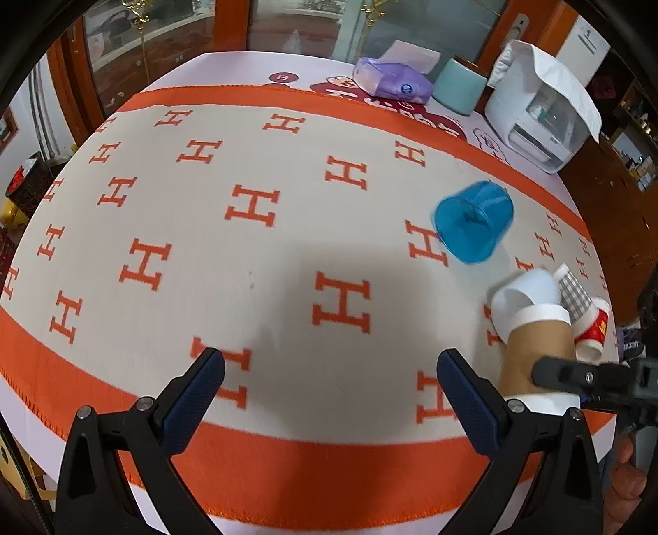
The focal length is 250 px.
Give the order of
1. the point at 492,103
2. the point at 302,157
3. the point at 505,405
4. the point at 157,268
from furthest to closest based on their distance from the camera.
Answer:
the point at 492,103 → the point at 302,157 → the point at 157,268 → the point at 505,405

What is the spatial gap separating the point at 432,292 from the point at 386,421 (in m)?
0.119

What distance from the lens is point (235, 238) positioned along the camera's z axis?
0.201 meters

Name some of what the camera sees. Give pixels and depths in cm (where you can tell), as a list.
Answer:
- teal canister (459,91): 38.7 cm
- red-printed cup (592,329)
- white appliance (543,111)
- grey checked cup (576,294)
- white cup (524,296): 17.6 cm
- blue plastic cup (473,220)

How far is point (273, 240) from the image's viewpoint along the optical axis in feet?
0.679

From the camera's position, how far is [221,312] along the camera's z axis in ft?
0.572

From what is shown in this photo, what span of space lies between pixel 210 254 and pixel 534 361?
25.7 cm

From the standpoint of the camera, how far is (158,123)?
0.250 meters

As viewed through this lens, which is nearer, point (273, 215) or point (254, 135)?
point (273, 215)

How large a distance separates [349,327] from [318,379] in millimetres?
46

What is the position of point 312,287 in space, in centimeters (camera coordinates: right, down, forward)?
(-1.2, 0.6, 19.6)

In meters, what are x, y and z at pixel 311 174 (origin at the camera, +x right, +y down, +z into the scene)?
(-0.017, -0.109, 0.247)

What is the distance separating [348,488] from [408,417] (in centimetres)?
7.2

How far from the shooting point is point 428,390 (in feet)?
0.585

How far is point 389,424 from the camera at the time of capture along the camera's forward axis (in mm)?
163

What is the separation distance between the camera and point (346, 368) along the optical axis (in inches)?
6.91

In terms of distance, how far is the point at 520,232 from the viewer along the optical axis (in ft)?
0.957

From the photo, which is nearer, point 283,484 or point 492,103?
point 283,484
